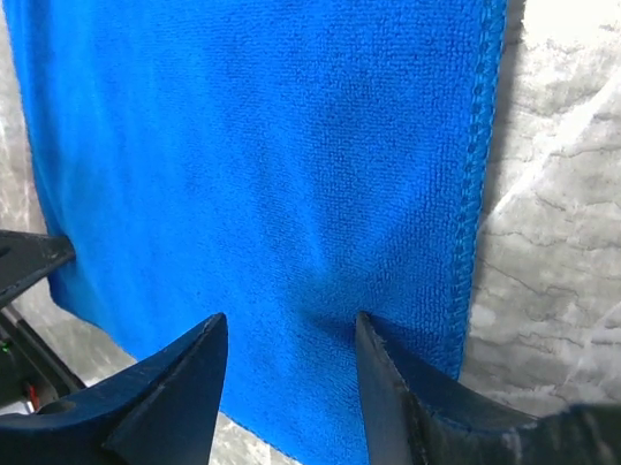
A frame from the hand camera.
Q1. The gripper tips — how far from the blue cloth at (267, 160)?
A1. 0.056m.

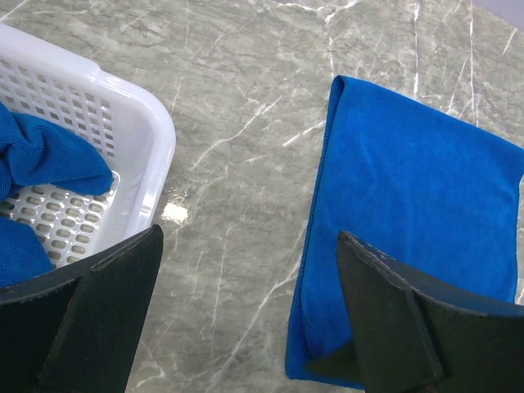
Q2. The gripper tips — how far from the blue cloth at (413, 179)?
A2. 0.310m.

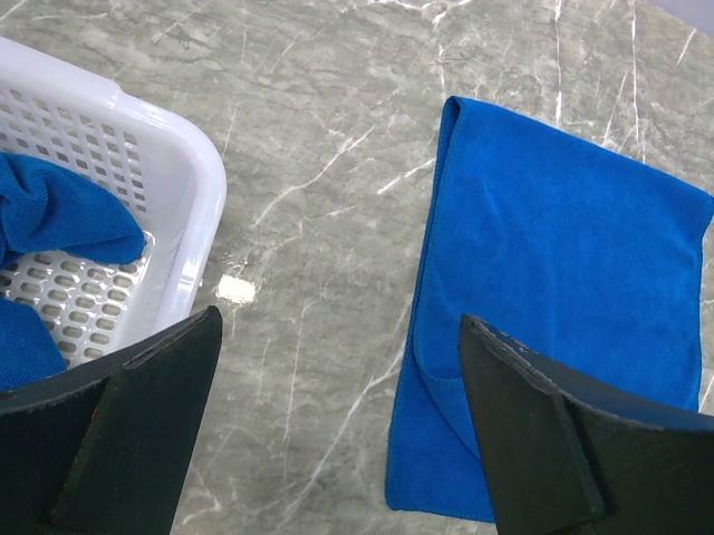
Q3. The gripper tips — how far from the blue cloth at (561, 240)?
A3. 0.310m.

